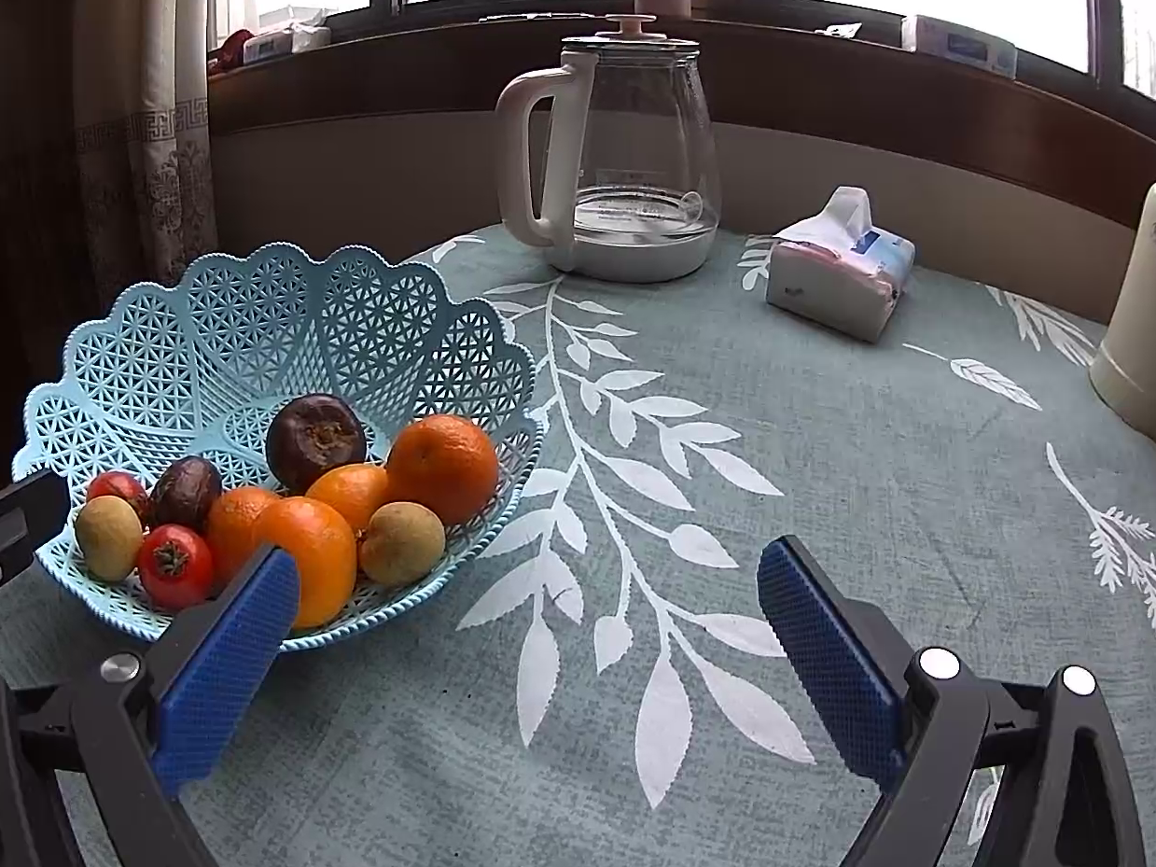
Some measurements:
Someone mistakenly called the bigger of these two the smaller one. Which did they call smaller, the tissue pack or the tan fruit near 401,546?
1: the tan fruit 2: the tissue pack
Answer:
2
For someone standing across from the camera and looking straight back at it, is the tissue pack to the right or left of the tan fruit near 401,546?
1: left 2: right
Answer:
1
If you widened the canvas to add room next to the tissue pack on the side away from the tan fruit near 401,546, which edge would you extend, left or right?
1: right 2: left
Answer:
1
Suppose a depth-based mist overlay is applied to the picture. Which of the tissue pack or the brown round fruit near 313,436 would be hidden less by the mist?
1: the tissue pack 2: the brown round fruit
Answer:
2
